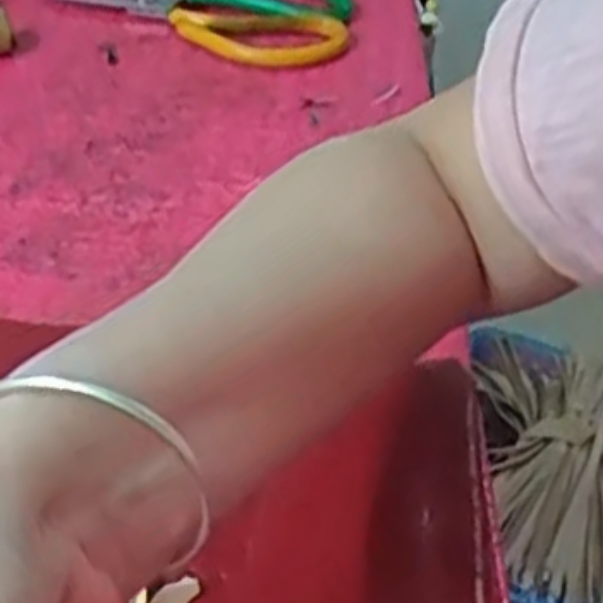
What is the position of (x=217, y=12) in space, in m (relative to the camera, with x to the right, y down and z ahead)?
(-0.050, -0.170, 0.687)

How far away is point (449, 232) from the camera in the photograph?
0.345 m

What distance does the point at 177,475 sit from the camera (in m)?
0.239

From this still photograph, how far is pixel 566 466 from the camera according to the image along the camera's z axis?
1.116m

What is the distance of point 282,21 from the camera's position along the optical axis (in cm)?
68.5

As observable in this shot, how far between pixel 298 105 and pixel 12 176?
158 millimetres

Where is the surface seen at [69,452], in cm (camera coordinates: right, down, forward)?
(-4.6, 3.0, 22.1)

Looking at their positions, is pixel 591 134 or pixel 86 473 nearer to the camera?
pixel 86 473

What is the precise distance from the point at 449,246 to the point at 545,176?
0.042m

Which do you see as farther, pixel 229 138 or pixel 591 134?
pixel 229 138

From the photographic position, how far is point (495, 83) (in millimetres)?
328

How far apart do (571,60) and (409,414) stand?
0.151m

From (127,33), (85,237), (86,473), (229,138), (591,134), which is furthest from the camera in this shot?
(127,33)

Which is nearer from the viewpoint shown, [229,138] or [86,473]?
[86,473]

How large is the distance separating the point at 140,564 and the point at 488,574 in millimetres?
178

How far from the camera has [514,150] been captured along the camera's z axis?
1.050 feet

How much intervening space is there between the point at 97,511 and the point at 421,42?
52.6 centimetres

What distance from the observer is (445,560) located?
375 mm

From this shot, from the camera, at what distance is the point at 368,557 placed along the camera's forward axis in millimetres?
364

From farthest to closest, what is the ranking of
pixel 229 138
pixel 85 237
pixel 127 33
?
pixel 127 33 > pixel 229 138 > pixel 85 237

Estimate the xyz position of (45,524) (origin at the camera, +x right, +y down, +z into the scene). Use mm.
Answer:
(-48, 42, 209)

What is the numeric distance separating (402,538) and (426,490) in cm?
2.3

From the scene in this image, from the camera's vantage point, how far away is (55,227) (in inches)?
20.92
